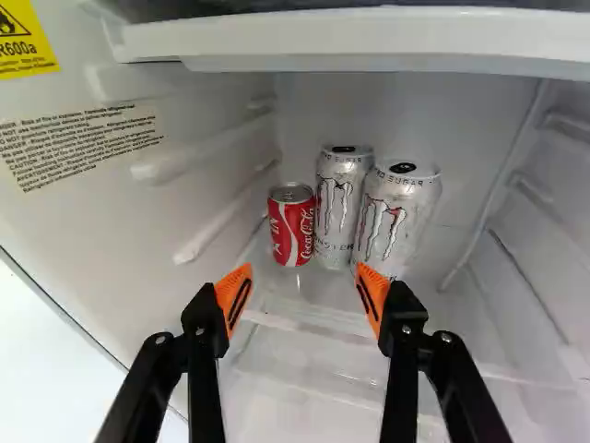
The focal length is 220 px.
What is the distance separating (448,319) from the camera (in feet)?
1.40

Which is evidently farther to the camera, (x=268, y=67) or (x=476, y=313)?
(x=476, y=313)

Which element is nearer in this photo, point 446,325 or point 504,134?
point 504,134

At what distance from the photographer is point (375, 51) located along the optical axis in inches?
3.91

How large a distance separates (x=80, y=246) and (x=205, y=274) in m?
0.13

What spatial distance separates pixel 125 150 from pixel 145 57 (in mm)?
58

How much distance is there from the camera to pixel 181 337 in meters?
0.12

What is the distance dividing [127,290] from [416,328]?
0.655 ft

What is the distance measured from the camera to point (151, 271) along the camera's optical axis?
18.1 centimetres

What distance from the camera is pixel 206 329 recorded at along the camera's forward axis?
0.383ft

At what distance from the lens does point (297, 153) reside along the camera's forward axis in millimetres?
397

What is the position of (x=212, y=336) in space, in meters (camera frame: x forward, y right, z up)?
(0.117, -0.049, -0.056)

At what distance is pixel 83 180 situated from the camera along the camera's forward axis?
0.12 m

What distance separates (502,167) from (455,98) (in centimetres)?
13.1

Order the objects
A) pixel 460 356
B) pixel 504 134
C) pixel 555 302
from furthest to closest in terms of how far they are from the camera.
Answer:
pixel 504 134 > pixel 555 302 > pixel 460 356

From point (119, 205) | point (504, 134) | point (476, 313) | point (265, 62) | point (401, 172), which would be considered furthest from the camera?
point (476, 313)

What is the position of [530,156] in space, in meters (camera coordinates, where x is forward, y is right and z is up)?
(0.303, 0.321, 0.106)

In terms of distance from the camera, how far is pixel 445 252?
42.9cm

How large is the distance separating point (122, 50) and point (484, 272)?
50.9 cm

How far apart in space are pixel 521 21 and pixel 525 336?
13.61 inches

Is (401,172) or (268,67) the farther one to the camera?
(401,172)

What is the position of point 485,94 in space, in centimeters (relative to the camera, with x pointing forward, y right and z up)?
(28.8, 24.3, 18.4)

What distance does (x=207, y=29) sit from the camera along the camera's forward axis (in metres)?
0.11
